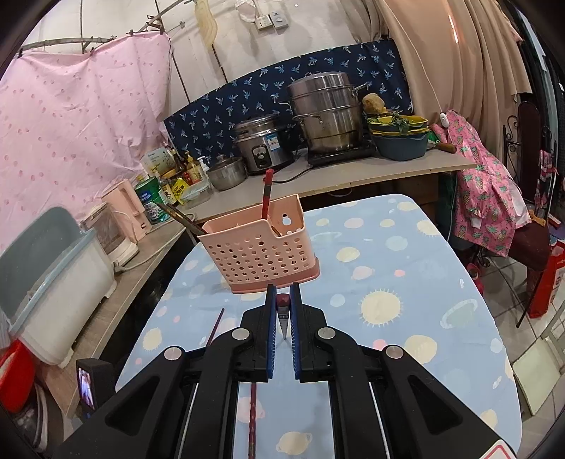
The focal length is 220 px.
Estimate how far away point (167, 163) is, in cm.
115.4
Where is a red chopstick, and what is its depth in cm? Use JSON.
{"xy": [269, 172], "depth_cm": 29.4}
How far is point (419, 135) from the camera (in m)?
0.588
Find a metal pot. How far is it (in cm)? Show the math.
Position in the image: (228, 172)
Endpoints: (209, 179), (243, 162)
Size in pixels = sqrt((243 - 209)**2 + (179 - 162)**2) = 38 px
Physical size ~ 17.7 cm
Depth = focal length * physical size / size in pixels = 220 * 17.7 / 38 = 102.5 cm
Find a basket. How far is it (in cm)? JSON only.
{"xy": [248, 252], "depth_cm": 37.1}
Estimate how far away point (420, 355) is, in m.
0.209
